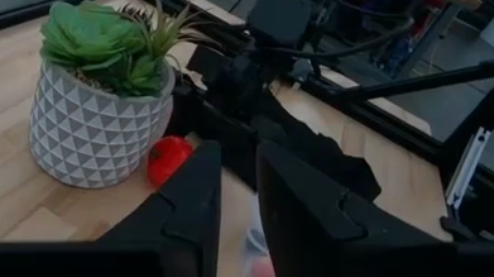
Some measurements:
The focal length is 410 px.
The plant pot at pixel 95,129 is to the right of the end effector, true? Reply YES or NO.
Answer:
NO
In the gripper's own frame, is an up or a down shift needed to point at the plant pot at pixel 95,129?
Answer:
down
